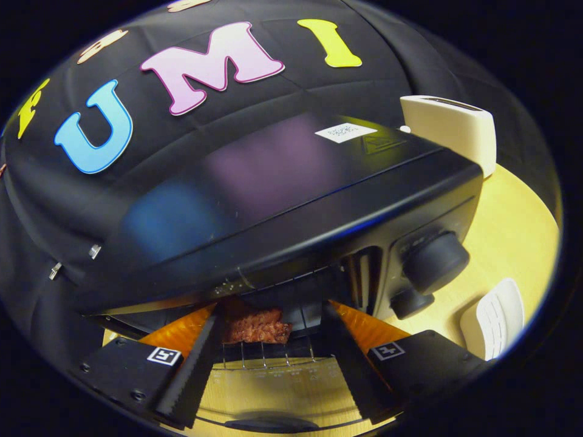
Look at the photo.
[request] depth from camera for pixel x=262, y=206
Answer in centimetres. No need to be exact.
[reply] About 9 centimetres.
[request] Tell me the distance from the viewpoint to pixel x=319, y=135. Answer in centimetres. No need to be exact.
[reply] About 14 centimetres.
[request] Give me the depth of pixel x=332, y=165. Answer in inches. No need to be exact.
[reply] About 4 inches.
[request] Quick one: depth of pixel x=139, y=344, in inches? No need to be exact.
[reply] About 2 inches.
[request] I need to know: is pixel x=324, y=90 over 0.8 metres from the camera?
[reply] No.
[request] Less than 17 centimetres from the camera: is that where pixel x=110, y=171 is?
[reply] No.
